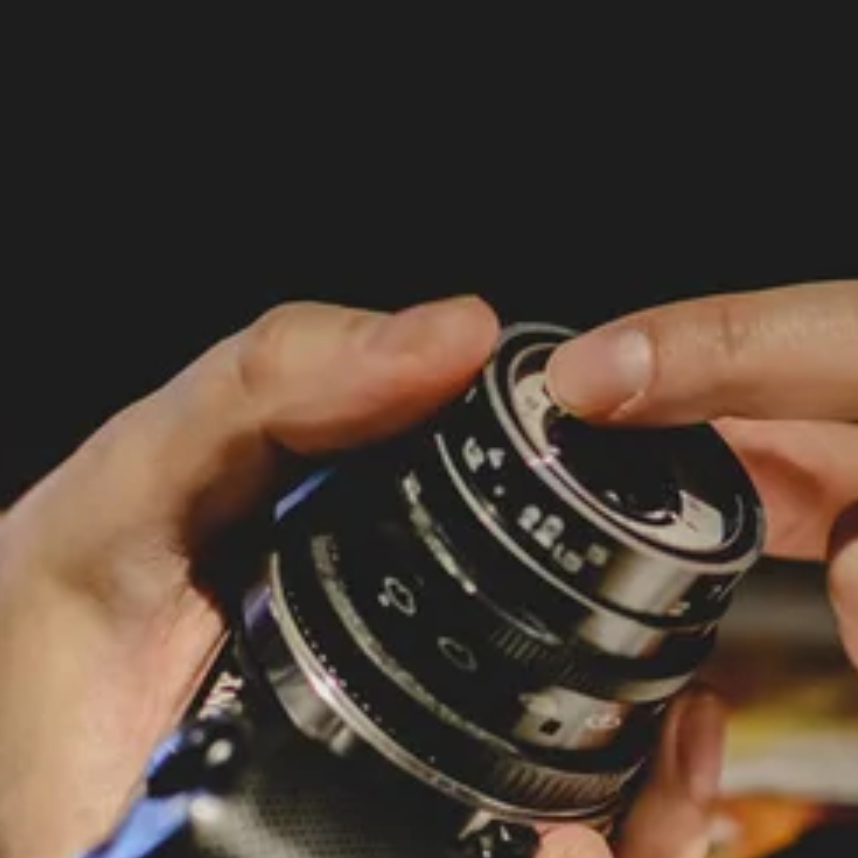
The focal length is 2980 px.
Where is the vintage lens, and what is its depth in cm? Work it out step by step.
Position in the image: (506, 593)
Edges: (271, 681), (754, 495)
Size in the image = √((754 − 271)² + (681 − 495)²) = 518 px
Physical size ≈ 7.2 cm
Depth = focal length × physical size ÷ size in the image = 2980 × 7.2 ÷ 518 = 41.4 cm
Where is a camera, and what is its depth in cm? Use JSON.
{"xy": [393, 772], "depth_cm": 41.2}
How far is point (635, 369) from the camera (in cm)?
42.8
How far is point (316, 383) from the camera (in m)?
0.436
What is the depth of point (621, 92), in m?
0.613
